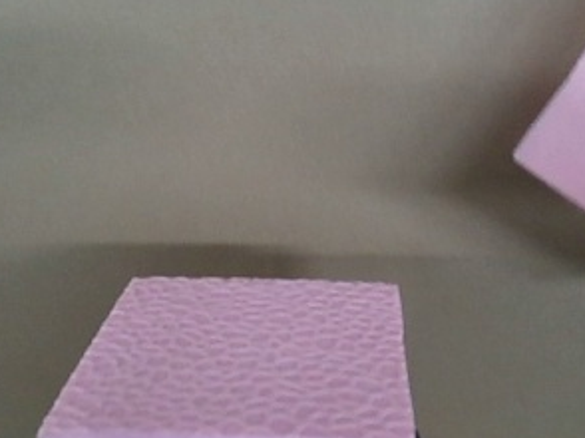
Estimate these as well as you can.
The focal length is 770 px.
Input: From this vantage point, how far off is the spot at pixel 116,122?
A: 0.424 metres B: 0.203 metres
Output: B
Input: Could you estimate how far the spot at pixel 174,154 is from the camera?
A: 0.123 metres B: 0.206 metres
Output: B
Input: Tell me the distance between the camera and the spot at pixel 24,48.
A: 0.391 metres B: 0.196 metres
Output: B
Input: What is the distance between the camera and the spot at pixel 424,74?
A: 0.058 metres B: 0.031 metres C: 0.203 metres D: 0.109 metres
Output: C
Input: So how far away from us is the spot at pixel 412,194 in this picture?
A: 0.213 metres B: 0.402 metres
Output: A
